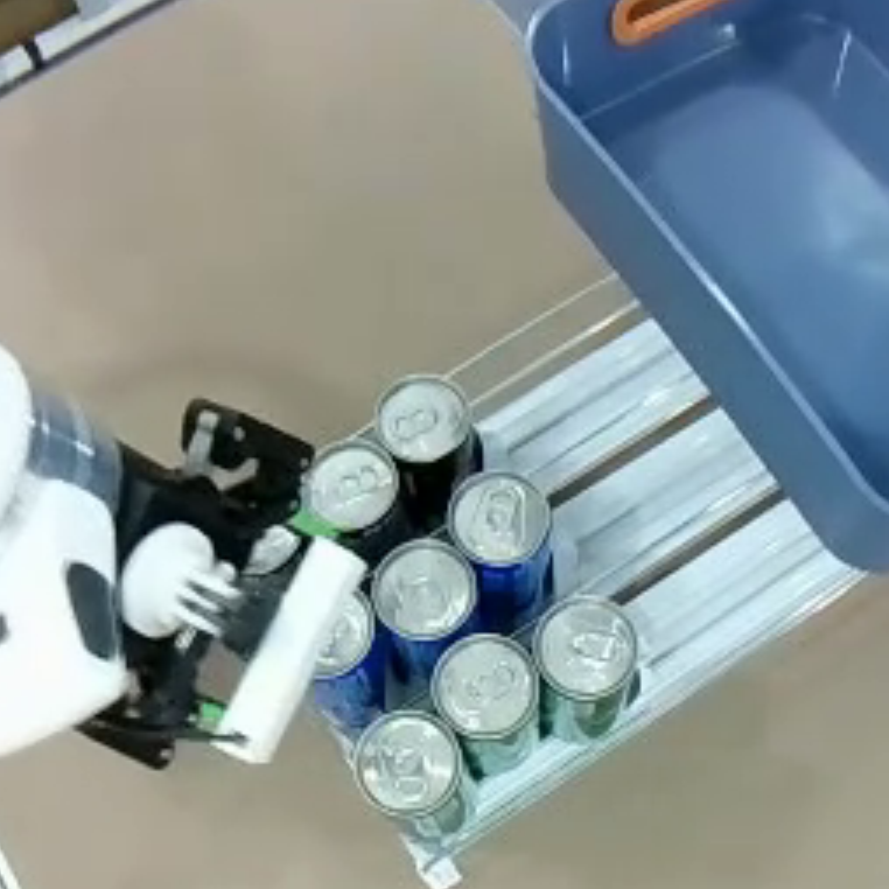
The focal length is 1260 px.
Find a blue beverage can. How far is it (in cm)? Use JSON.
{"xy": [425, 589], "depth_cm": 61.9}
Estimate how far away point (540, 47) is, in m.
0.506
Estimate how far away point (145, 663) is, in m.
0.413
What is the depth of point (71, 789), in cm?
73.9
